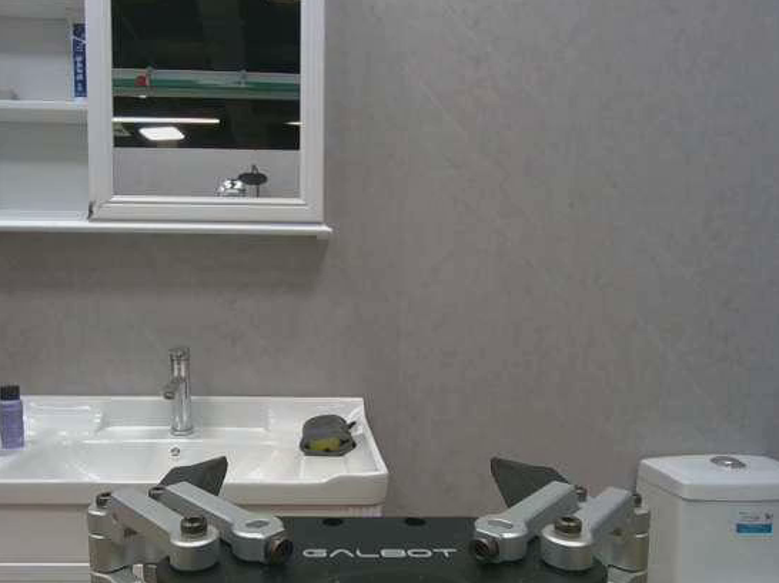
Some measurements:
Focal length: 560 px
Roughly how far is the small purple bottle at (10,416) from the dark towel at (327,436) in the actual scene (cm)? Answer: 61.1 centimetres.
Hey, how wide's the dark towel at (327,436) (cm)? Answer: 9.8 centimetres.
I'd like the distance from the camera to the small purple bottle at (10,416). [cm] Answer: 106.0 centimetres.
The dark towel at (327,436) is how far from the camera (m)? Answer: 1.067 metres.
